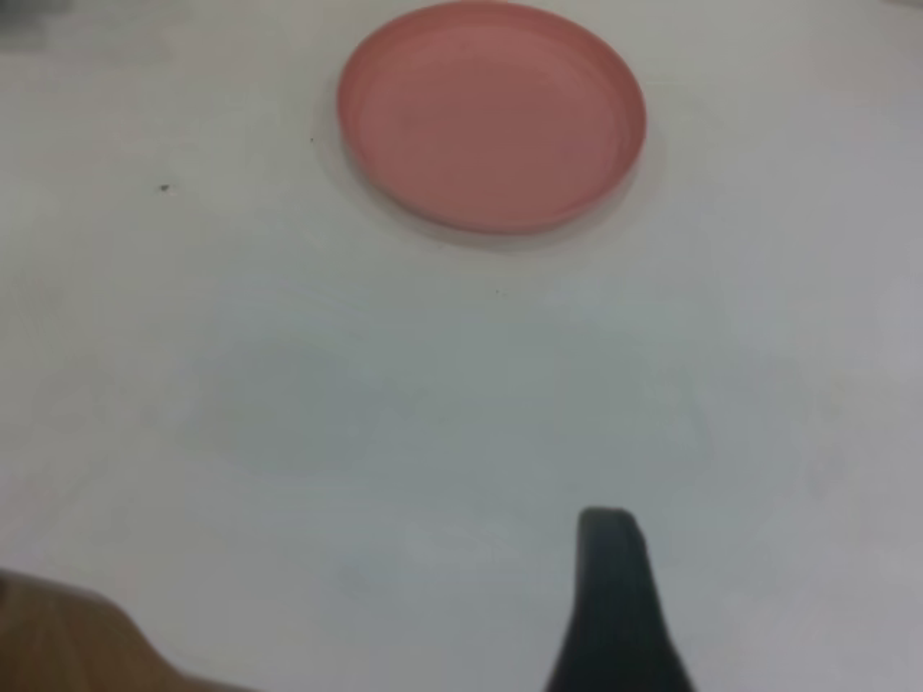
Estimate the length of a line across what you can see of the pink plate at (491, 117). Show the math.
Physical span ≈ 19.8 cm
Edge pixels: (339, 117), (645, 117)
Span in pixels = 645 − 339 = 306 px
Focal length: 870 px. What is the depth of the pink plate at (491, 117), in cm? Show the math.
Distance = focal length × physical span ÷ span in pixels = 870 × 19.8 ÷ 306 = 56.3 cm
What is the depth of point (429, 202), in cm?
54.3
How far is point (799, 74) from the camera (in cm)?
62.8
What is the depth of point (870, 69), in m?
0.634
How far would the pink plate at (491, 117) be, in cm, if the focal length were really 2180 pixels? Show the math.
Distance = focal length × physical span ÷ span in pixels = 2180 × 19.8 ÷ 306 = 141.1 cm
